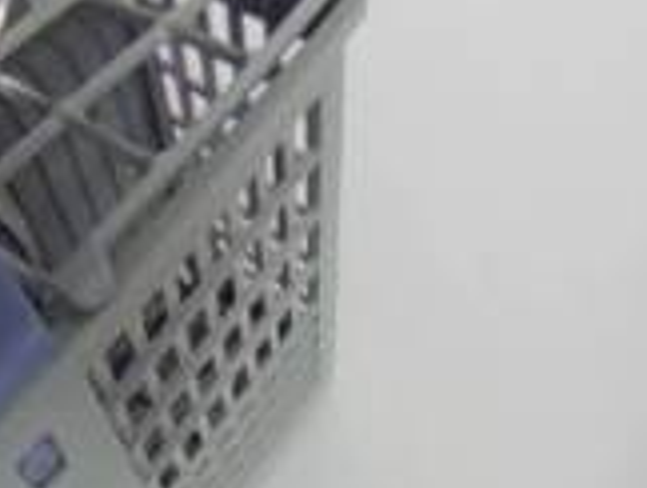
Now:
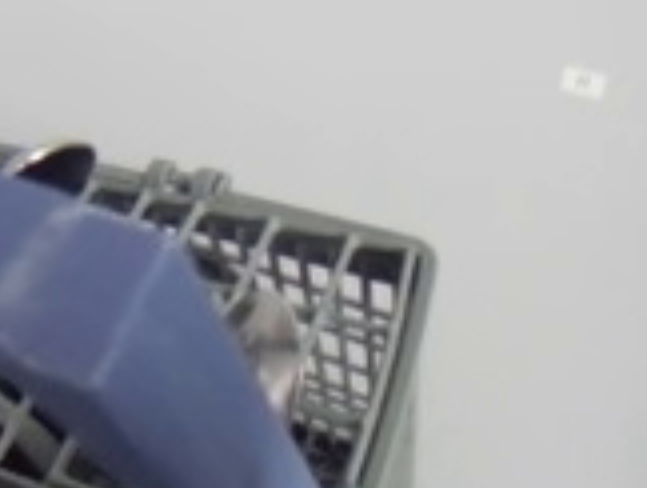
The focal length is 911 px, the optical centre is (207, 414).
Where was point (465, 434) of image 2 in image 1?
[470, 210]
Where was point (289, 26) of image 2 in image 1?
out of view
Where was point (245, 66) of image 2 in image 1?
out of view
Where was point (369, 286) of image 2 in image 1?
moved
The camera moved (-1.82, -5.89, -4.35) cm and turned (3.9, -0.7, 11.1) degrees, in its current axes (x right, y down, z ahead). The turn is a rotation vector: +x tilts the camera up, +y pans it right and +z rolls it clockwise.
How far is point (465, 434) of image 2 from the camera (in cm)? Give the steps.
Same point in image 1: (470, 210)
Lens distortion: too large to triangulate
Depth ≈ 28.3 cm
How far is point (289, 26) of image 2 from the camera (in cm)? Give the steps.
Same point in image 1: out of view, so can't triangulate
Depth ≈ 38.3 cm
